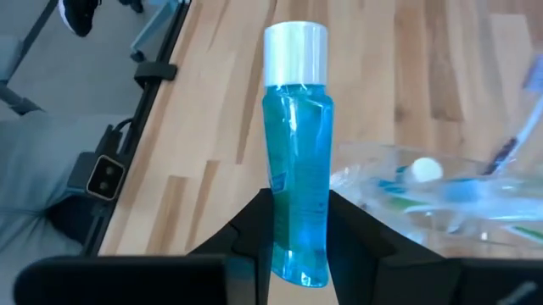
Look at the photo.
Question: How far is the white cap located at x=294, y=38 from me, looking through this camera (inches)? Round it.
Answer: Looking through the camera, the white cap located at x=294, y=38 is about 4 in away.

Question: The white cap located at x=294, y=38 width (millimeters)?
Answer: The real-world width of the white cap located at x=294, y=38 is close to 22 mm.

